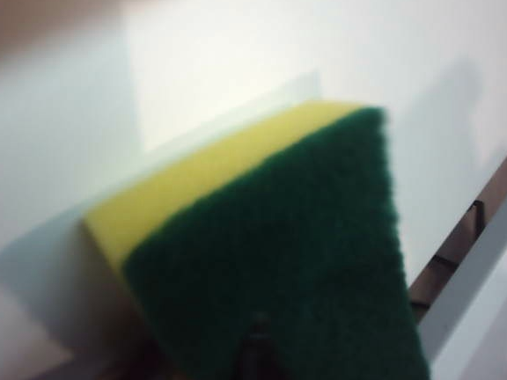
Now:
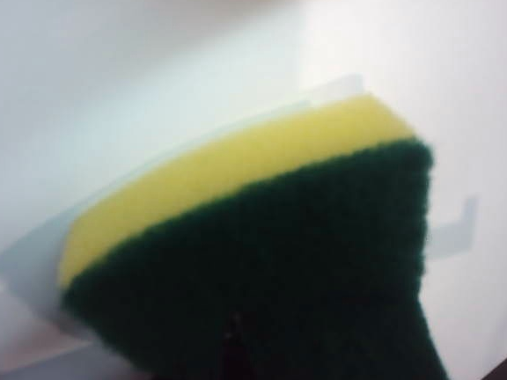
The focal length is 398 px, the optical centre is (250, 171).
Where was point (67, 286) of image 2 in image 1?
moved
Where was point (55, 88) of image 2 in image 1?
out of view
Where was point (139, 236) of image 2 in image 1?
moved
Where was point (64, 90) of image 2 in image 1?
out of view
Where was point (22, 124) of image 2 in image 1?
out of view
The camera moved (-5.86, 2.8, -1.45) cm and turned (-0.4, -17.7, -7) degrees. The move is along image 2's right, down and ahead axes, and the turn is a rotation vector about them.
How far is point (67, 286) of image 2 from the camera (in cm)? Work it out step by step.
Match in image 1: it moved, so can't triangulate
Depth by eye ≈ 8.2 cm
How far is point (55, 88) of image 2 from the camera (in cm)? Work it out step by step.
Match in image 1: out of view, so can't triangulate
Depth by eye ≈ 7.7 cm
